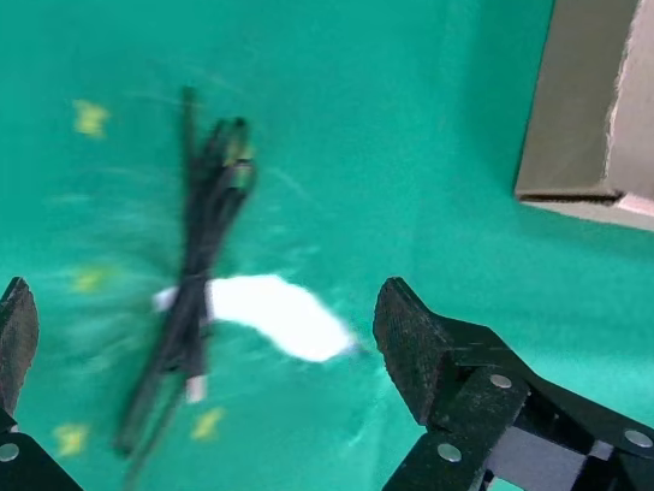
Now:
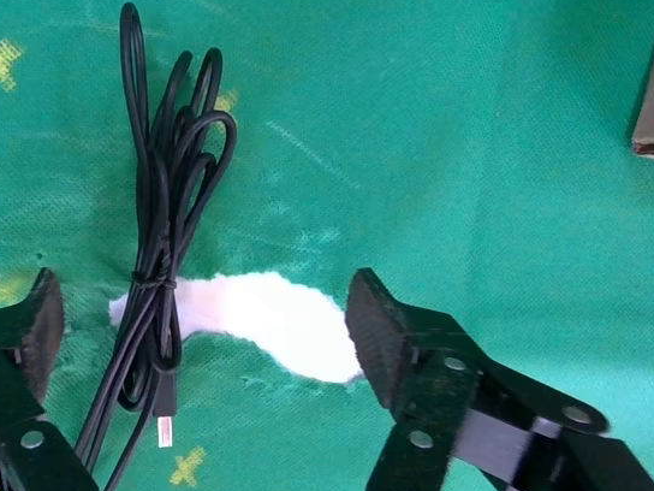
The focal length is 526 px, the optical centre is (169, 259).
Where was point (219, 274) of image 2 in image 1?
[237, 275]
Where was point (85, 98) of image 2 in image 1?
[149, 146]
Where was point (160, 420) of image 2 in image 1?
[192, 382]
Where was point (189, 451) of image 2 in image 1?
[209, 410]
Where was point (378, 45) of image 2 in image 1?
[346, 120]
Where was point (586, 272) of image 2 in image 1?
[492, 284]
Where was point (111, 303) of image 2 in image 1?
[159, 293]
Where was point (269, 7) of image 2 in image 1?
[275, 92]
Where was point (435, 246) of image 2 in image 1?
[387, 260]
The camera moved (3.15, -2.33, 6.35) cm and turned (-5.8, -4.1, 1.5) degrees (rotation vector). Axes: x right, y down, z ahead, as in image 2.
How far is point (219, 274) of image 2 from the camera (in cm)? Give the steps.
In image 1: (237, 275)
Lens distortion: small
Corrected for the turn = (237, 275) rotated by (5.8, 4.1, -1.5) degrees = (276, 219)
Parallax in x = 276 - 219 = 57 px
Pixels from centre = 276 - 169 = 107 px
Depth = (focal length * move right - pixels from centre * move ahead) / parallax = (526 * 3.15 - 107 * 6.35) / 57 = (1656.9 - 679.45) / 57 = 977.45 / 57 = 17.1 cm
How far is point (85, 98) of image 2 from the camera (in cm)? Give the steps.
In image 1: (149, 146)
Lens distortion: small
Corrected for the turn = (149, 146) rotated by (5.8, 4.1, -1.5) degrees = (183, 89)
Parallax in x = 183 - 85 = 98 px
Pixels from centre = 183 - 169 = 14 px
Depth = (focal length * move right - pixels from centre * move ahead) / parallax = (526 * 3.15 - 14 * 6.35) / 98 = (1656.9 - 88.9) / 98 = 1568 / 98 = 16.0 cm
